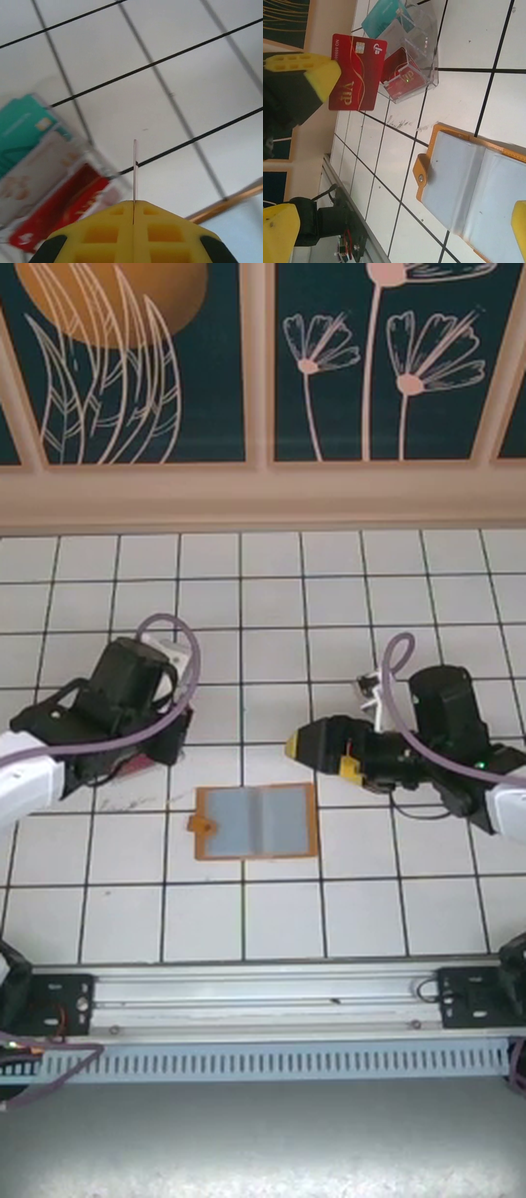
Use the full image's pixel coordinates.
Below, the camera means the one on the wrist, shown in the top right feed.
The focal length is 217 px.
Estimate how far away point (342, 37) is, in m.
0.20
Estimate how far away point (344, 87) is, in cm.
22.8
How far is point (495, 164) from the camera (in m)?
0.19
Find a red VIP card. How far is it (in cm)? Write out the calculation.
Position in the image: (356, 71)
Edge pixels: (354, 110), (360, 37)
Span in the image = √((360 - 354)² + (110 - 37)²) = 73 px
Physical span ≈ 7.6 cm
Distance from the camera = focal length × physical span / span in the image = 217 × 7.6 / 73 = 22.6 cm
